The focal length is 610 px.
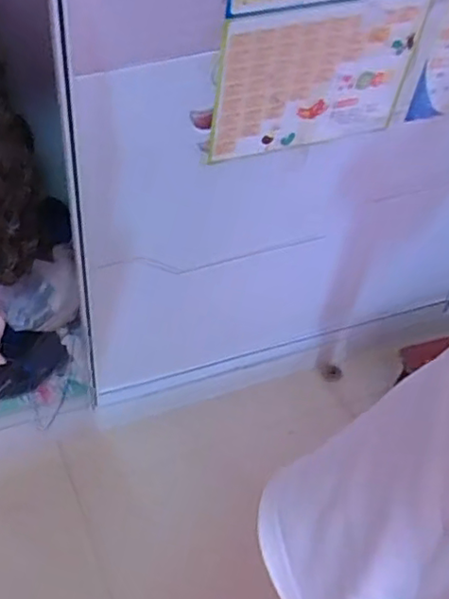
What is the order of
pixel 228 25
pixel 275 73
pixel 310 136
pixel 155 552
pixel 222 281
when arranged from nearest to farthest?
pixel 228 25
pixel 275 73
pixel 310 136
pixel 222 281
pixel 155 552

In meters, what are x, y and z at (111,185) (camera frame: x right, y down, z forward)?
(-0.221, -0.210, 1.174)

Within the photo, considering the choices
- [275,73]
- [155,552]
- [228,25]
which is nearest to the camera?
[228,25]

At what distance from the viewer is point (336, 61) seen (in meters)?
1.17

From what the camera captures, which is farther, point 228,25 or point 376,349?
point 376,349

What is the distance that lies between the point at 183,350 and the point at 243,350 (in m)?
0.17

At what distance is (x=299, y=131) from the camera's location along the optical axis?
4.084ft

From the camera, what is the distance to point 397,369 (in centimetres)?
188.7

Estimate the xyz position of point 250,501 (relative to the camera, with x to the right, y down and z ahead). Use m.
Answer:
(0.073, 0.614, 1.825)

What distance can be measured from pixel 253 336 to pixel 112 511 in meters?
0.65

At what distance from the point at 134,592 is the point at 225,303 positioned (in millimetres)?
887

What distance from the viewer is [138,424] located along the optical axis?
1.73 m

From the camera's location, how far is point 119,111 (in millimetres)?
1051

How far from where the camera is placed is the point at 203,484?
1804 mm

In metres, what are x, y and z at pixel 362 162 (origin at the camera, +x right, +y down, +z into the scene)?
(0.273, -0.273, 1.391)

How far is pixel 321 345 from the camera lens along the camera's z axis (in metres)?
1.81

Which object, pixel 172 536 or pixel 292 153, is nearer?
pixel 292 153

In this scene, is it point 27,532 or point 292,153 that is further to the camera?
point 27,532

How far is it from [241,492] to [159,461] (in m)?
0.27

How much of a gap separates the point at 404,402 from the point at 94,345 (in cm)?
126.7

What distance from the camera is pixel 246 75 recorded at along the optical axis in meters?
1.12

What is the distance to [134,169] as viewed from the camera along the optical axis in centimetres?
116.5

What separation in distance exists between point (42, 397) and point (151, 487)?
44.2cm
